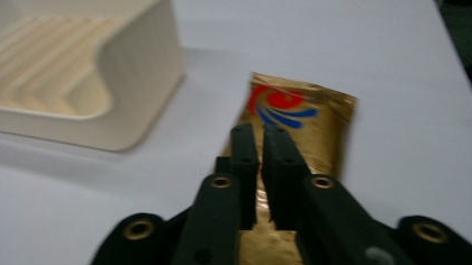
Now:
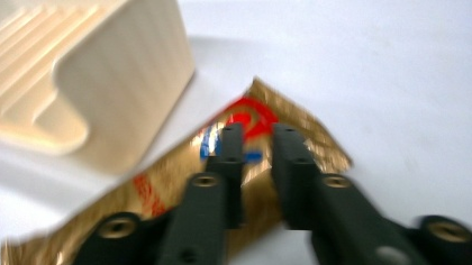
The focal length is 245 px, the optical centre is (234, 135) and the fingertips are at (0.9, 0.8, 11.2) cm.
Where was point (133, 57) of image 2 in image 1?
[144, 53]
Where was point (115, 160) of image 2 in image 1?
[123, 134]
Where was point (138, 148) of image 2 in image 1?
[139, 130]
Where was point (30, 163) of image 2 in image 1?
[34, 147]
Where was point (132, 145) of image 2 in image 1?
[136, 124]
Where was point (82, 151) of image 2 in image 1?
[104, 118]
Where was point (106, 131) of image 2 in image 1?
[122, 107]
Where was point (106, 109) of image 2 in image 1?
[124, 89]
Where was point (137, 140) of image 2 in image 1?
[140, 122]
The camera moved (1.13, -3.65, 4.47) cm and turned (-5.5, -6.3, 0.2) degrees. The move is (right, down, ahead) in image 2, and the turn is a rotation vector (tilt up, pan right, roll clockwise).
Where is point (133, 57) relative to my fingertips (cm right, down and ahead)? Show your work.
In image 1: (144, 53)
Lens distortion: small
Corrected for the turn = (144, 53) rotated by (5.5, 6.3, -0.2) degrees = (170, 29)
Parallax in x = 170 - 133 = 37 px
Pixels from centre = 170 - 234 = -64 px
Depth = (focal length * move right - pixels from centre * move ahead) / parallax = (245 * 1.13 - (-64) * 4.47) / 37 = (276.85 - (-286.08)) / 37 = 562.93 / 37 = 15.2 cm
Right of the camera = (x - centre x) * depth / focal length = (133 - 234) * 15.2 / 245 = -6.3 cm
Down from the camera = (y - centre y) * depth / focal length = (57 - 135) * 15.2 / 245 = -4.8 cm
From the fingertips = (right, down, depth) - fingertips = (-6.3, -4.8, 15.2) - (0.9, 0.8, 11.2) = (-7.2, -5.6, 4.0) cm
Between the fingers? no
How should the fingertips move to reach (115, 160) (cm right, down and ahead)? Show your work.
In image 1: (123, 134)
Lens distortion: small
Corrected for the turn = (123, 134) rotated by (5.5, 6.3, -0.2) degrees = (154, 111)
Parallax in y = 111 - 160 = -49 px
Pixels from centre = 111 - 135 = -24 px
Depth = (focal length * move down - pixels from centre * move ahead) / parallax = (245 * (-3.65) - (-24) * 4.47) / (-49) = (-894.25 - (-107.28)) / (-49) = -786.97 / (-49) = 16.1 cm
Right of the camera = (x - centre x) * depth / focal length = (115 - 234) * 16.1 / 245 = -7.8 cm
Down from the camera = (y - centre y) * depth / focal length = (160 - 135) * 16.1 / 245 = 1.6 cm
From the fingertips = (right, down, depth) - fingertips = (-7.8, 1.6, 16.1) - (0.9, 0.8, 11.2) = (-8.7, 0.8, 4.9) cm
Between the fingers? no
